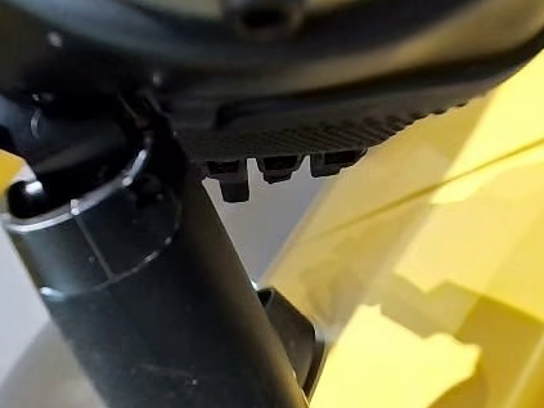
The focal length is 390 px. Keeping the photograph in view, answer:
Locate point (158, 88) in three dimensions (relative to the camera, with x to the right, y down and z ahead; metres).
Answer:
(-0.015, -0.015, 0.051)

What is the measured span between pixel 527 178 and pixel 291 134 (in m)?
0.132

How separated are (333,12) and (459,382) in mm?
112

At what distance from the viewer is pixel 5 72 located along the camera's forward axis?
4.8cm

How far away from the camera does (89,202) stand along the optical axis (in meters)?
0.049

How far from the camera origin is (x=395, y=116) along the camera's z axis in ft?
0.218

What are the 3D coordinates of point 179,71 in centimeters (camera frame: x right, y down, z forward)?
(-1.1, -1.6, 4.8)

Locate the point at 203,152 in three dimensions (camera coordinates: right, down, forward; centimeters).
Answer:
(-1.2, -0.9, 6.8)

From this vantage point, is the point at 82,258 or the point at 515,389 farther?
the point at 515,389

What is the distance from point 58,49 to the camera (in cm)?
4.5

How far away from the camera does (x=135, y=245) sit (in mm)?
51

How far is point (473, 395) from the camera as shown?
108mm

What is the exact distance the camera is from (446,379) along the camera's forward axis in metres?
0.120

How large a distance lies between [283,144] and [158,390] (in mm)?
46

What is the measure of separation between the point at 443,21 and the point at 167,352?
56 mm

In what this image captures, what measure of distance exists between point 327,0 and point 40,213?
0.047 meters

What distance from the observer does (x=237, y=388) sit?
0.198 ft

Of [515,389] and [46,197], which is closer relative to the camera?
[46,197]

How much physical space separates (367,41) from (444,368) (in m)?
0.112

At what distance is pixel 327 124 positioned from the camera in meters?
0.064
